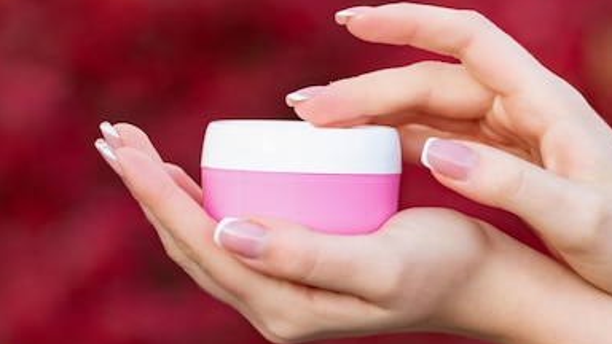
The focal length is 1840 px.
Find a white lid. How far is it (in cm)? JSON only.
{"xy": [300, 147], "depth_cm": 70.0}
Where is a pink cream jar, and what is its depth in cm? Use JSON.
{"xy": [302, 174], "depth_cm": 69.9}
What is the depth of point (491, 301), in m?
0.729
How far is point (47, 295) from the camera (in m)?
0.951
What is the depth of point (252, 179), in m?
0.702
